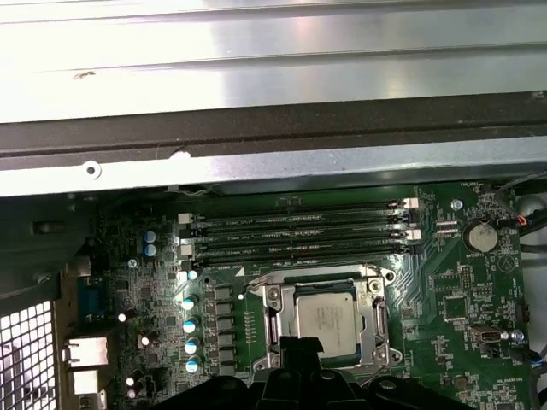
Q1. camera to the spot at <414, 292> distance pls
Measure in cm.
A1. Approx. 23.5 cm.

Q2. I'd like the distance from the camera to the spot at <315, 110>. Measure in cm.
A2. Approx. 8.6 cm.

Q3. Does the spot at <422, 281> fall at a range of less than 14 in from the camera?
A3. Yep.

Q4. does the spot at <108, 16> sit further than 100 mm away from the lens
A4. Yep.

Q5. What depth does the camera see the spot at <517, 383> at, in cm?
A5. Approx. 23.4 cm.

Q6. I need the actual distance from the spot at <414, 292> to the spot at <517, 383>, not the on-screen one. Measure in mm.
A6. Approx. 97 mm.

